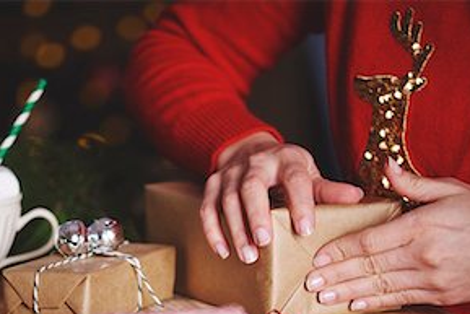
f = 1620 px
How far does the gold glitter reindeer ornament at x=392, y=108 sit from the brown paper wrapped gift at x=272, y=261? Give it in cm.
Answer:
My estimate is 14.2 cm.
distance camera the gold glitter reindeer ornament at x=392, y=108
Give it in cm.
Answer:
Approximately 114.9 cm.
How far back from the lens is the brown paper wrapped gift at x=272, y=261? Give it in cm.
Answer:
It's roughly 111.8 cm from the lens.
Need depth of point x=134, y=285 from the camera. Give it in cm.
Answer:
It's about 114.7 cm away.
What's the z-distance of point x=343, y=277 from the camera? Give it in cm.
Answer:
The camera is 113.0 cm from point x=343, y=277.
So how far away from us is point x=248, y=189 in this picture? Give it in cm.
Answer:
That's 115.6 cm.
